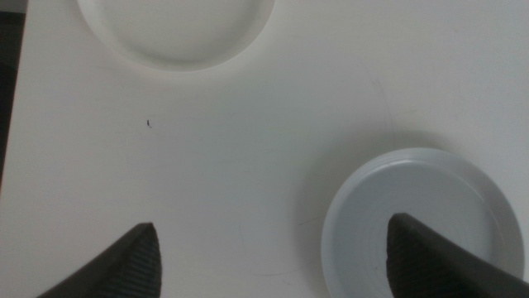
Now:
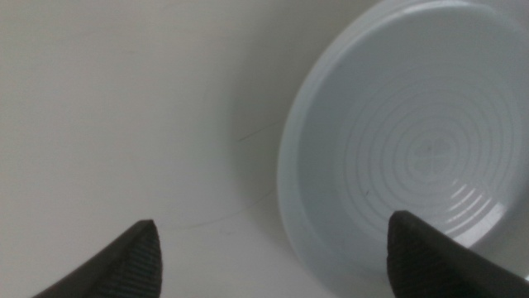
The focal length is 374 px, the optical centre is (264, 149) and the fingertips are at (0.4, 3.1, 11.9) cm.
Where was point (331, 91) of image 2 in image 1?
[351, 202]
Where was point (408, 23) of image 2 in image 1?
[394, 170]
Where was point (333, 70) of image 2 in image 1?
[352, 191]
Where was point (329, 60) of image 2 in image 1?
[350, 185]
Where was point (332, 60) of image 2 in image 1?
[352, 185]
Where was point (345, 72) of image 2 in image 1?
[359, 192]
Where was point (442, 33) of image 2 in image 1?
[412, 175]
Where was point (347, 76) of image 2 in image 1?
[360, 195]
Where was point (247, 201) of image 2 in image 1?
[302, 263]
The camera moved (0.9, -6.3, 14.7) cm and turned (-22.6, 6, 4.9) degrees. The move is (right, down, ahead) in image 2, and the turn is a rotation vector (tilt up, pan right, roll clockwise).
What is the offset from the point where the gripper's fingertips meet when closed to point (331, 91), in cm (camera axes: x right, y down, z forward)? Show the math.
Same point in image 1: (351, 202)
Lens distortion: small
With the camera's turn undone = (351, 202) rotated by (22.6, -6, -4.9) degrees = (310, 46)
Shift in y = 46 - 91 = -45 px
Pixels from centre = 46 - 149 = -103 px
Depth = (focal length · move down - pixels from centre · move ahead) / shift = (374 · (-6.3) - (-103) · 14.7) / (-45) = (-2356.2 - (-1514.1)) / (-45) = -842.1 / (-45) = 18.7 cm
Right of the camera = (x - centre x) · depth / focal length = (331 - 264) · 18.7 / 374 = 3.3 cm
Down from the camera = (y - centre y) · depth / focal length = (91 - 149) · 18.7 / 374 = -2.9 cm
From the fingertips = (right, down, depth) - fingertips = (3.3, -2.9, 18.7) - (0.4, 3.1, 11.9) = (2.9, -6.0, 6.8) cm
If I closed now, would that point be between the fingertips? no
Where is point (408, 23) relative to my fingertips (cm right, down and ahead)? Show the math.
Same point in image 1: (394, 170)
Lens distortion: small
With the camera's turn undone = (394, 170) rotated by (22.6, -6, -4.9) degrees = (353, 9)
Shift in x = 353 - 408 = -55 px
Pixels from centre = 353 - 264 = 89 px
Depth = (focal length · move right - pixels from centre · move ahead) / shift = (374 · 0.9 - 89 · 14.7) / (-55) = (336.6 - 1308.3) / (-55) = -971.7 / (-55) = 17.7 cm
Right of the camera = (x - centre x) · depth / focal length = (408 - 264) · 17.7 / 374 = 6.8 cm
Down from the camera = (y - centre y) · depth / focal length = (23 - 149) · 17.7 / 374 = -6.0 cm
From the fingertips = (right, down, depth) - fingertips = (6.8, -6.0, 17.7) - (0.4, 3.1, 11.9) = (6.4, -9.1, 5.8) cm
If I closed now, would that point be between the fingertips? no
